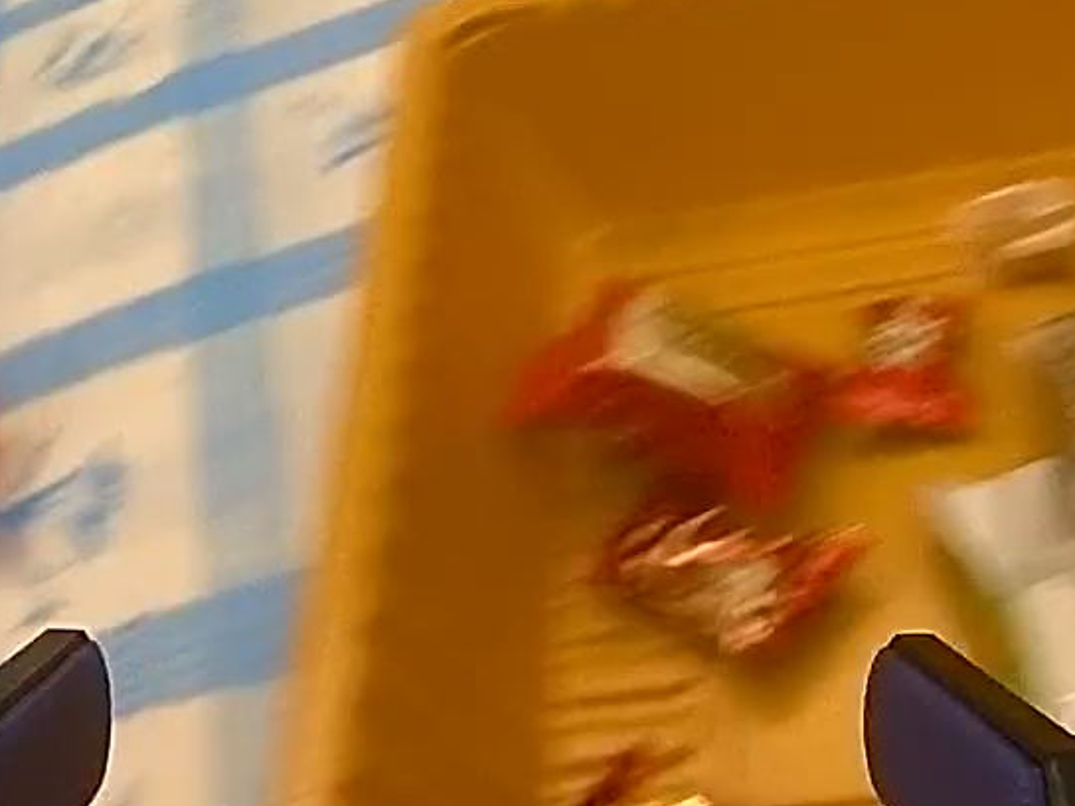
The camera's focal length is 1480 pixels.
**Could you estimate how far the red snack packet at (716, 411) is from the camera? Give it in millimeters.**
308 millimeters

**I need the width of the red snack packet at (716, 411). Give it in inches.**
1.3 inches

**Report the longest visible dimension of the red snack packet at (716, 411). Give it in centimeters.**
6.0 centimeters

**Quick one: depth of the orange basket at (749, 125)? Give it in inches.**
14.8 inches

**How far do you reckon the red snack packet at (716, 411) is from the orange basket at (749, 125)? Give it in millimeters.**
98 millimeters

